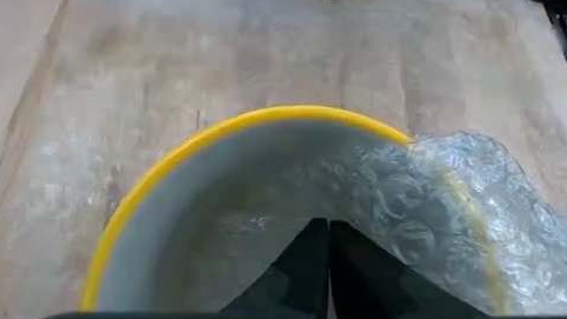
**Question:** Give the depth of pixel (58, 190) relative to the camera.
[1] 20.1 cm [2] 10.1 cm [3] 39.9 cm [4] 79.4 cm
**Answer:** 1

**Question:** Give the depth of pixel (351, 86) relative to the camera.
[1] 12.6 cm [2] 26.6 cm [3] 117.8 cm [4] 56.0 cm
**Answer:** 2

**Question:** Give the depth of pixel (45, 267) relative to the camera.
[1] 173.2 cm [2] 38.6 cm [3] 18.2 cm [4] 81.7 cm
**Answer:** 3

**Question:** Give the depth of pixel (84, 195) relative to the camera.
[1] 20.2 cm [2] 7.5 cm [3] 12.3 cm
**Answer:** 1

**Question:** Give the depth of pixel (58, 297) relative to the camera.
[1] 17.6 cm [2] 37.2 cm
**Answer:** 1

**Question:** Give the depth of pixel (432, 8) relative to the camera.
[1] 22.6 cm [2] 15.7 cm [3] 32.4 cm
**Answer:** 3

